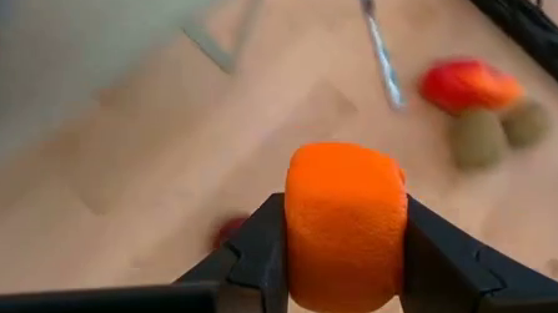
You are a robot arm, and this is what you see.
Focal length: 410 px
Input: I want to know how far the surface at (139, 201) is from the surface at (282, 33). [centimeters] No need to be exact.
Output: 23 centimeters.
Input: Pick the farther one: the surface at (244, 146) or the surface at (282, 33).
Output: The surface at (282, 33).
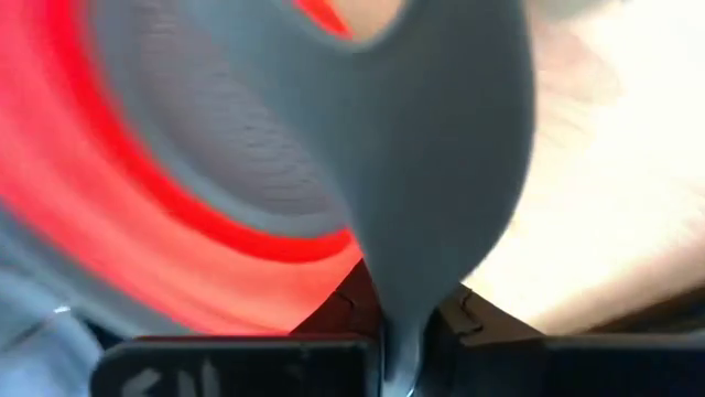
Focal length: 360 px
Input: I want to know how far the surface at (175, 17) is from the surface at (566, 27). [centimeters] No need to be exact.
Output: 14 centimeters.
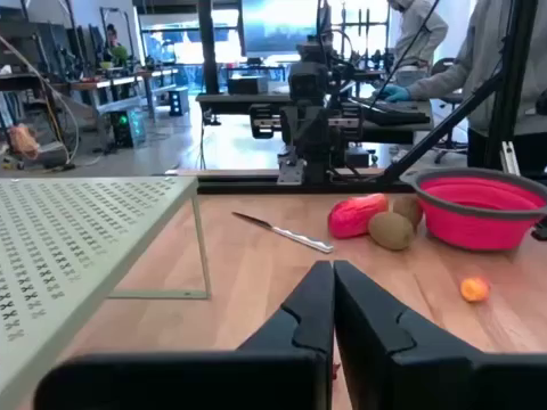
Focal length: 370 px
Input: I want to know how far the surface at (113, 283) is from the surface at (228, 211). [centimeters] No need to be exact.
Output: 48 centimeters.
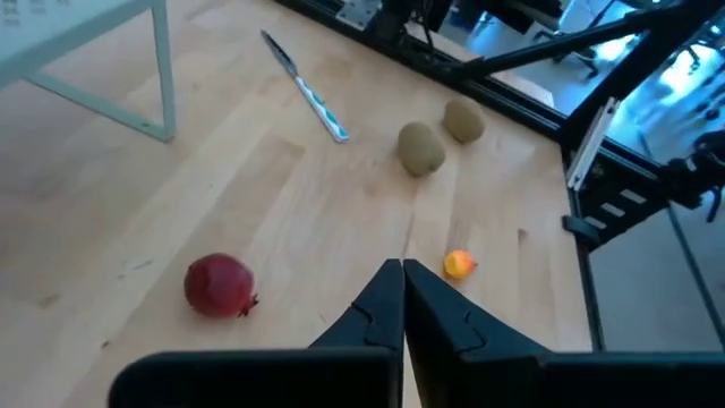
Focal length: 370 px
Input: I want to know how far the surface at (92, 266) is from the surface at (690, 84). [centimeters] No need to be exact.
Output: 520 centimeters.
